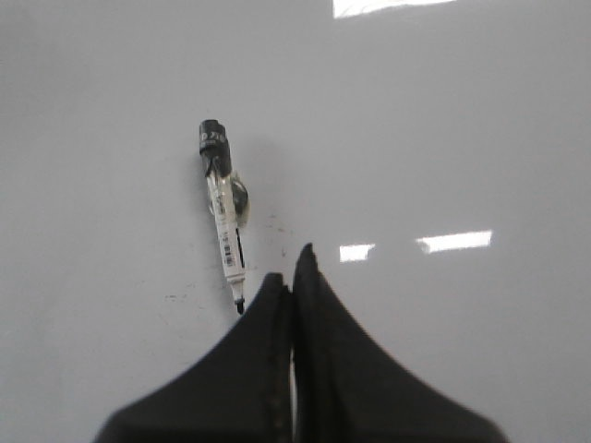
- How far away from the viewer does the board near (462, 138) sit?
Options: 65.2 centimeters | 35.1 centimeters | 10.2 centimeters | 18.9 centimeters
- 35.1 centimeters
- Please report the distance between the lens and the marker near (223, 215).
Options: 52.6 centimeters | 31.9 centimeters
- 31.9 centimeters
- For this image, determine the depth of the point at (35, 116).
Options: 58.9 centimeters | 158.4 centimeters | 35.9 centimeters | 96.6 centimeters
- 35.9 centimeters
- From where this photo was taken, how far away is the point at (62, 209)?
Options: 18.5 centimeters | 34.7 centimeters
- 34.7 centimeters
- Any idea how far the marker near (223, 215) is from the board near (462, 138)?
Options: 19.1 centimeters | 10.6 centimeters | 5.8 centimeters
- 19.1 centimeters
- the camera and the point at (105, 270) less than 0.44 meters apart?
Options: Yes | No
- Yes
